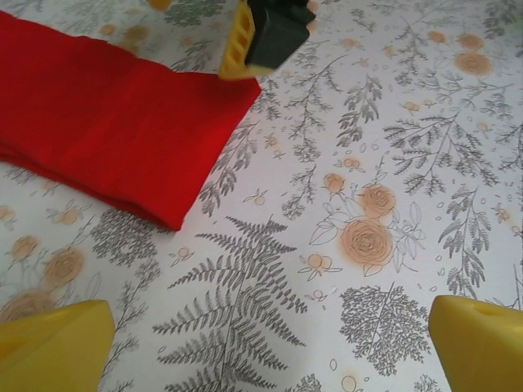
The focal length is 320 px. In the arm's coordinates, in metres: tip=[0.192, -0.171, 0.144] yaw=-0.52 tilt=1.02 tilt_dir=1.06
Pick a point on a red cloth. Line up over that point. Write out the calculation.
Red cloth: at (100, 120)
Where the gripper would land: (276, 359)
Offset right in the image ≈ -0.157 m
Offset up in the image ≈ 0.197 m
Image right, in the arm's axes = (cos(yaw), sin(yaw)) = (cos(-0.52), sin(-0.52)) = (0.868, -0.497)
Image up, in the arm's axes = (-sin(yaw), cos(yaw)) = (0.497, 0.868)
Move = offset right · image right + offset up · image up = -0.157 · (0.868, -0.497) + 0.197 · (0.497, 0.868) = (-0.038, 0.249) m
Goal = tip + move = (0.192, -0.171) + (-0.038, 0.249) = (0.154, 0.078) m
Distance to move = √((-0.038)² + 0.249²) = 0.252 m
Already lined up (within 0.02 m)? 0.252 ≥ 0.02, so no
